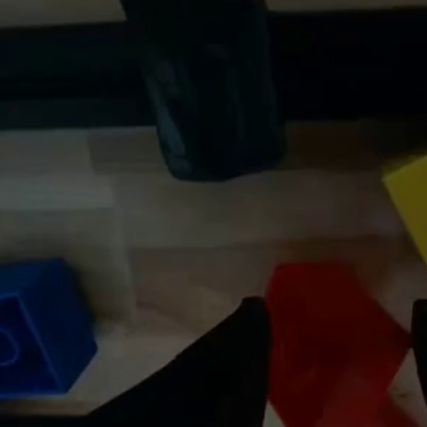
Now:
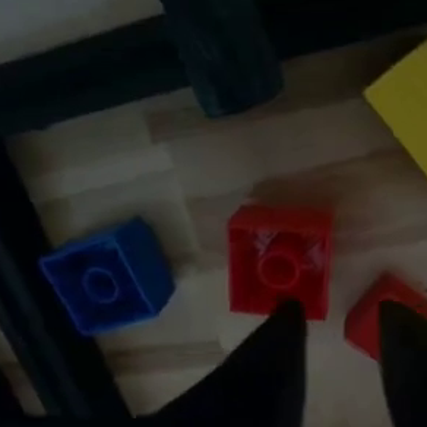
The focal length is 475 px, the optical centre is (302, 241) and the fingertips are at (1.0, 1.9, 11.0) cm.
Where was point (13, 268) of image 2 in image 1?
out of view
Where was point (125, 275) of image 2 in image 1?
[28, 338]
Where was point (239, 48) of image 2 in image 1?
[233, 103]
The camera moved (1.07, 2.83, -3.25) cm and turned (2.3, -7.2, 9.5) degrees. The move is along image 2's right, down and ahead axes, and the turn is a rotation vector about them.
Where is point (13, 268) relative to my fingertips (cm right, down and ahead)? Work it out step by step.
Same point in image 1: out of view, so can't triangulate
Depth ~ 16.5 cm
Right of the camera ~ -10.2 cm
Down from the camera ~ 1.0 cm
Offset = (right, down, depth) - fingertips = (-10.2, 1.0, 16.5) - (1.0, 1.9, 11.0) = (-11.2, -0.9, 5.5) cm
Would closing now pinch that exact spot? no
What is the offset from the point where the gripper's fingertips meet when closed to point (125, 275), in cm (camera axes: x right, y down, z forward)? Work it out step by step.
Same point in image 1: (28, 338)
Lens distortion: small
Without the rotation = (28, 338) rotated by (-2.3, 7.2, -9.5) degrees = (120, 389)
Disparity in y = 389 - 275 = 114 px
Pixels from centre = 389 - 241 = 148 px
Depth = (focal length * move down - pixels from centre * move ahead) / disparity = (475 * 2.83 - 148 * (-3.25)) / 114 = (1344.25 - (-481)) / 114 = 1825.25 / 114 = 16.0 cm
Right of the camera = (x - centre x) * depth / focal length = (125 - 302) * 16.0 / 475 = -6.0 cm
Down from the camera = (y - centre y) * depth / focal length = (275 - 241) * 16.0 / 475 = 1.1 cm
Offset = (right, down, depth) - fingertips = (-6.0, 1.1, 16.0) - (1.0, 1.9, 11.0) = (-7.0, -0.8, 5.0) cm
Would closing now pinch that exact spot? no
